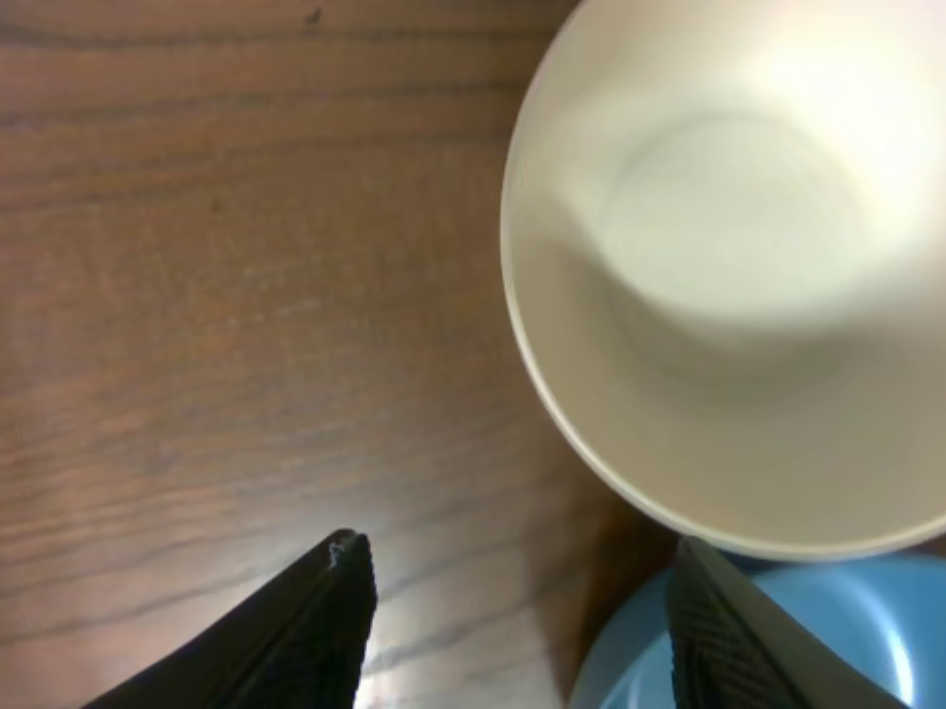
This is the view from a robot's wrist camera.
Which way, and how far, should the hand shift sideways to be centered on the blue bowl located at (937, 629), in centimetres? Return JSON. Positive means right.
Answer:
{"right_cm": 14.6}
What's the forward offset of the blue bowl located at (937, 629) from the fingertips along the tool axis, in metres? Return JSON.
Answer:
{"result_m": 0.089}
